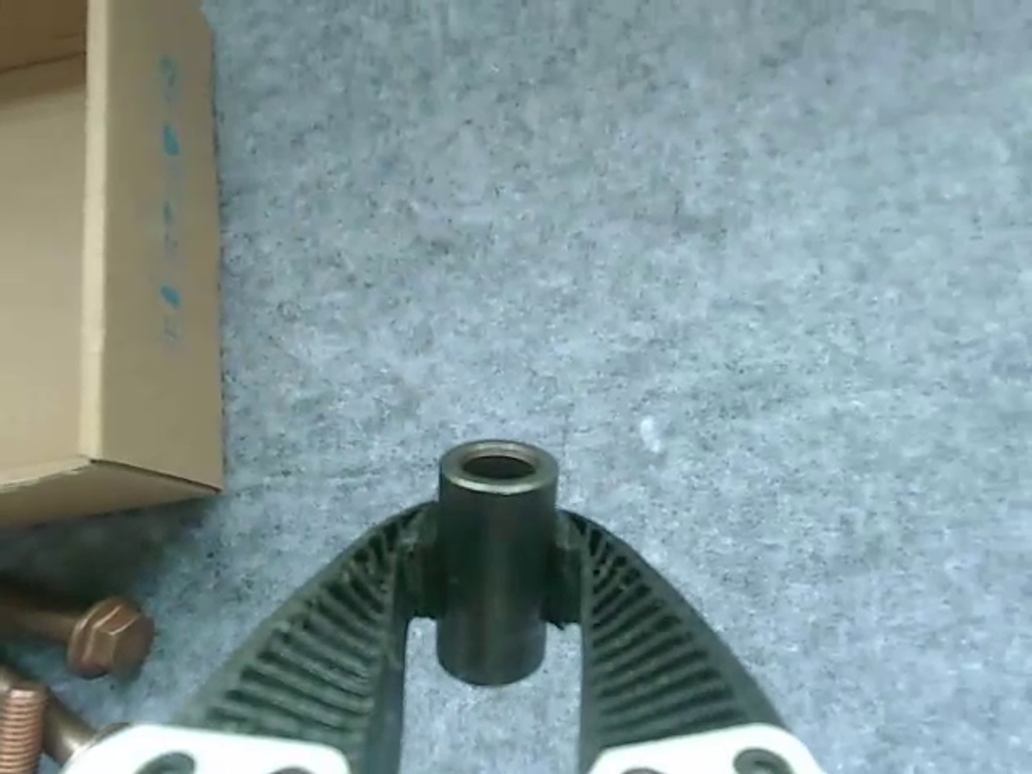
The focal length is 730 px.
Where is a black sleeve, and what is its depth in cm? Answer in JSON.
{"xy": [492, 565], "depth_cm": 10.9}
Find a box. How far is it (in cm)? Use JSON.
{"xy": [145, 323], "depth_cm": 16.9}
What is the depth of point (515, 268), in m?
0.203
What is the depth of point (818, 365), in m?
0.188
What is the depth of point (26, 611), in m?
0.182
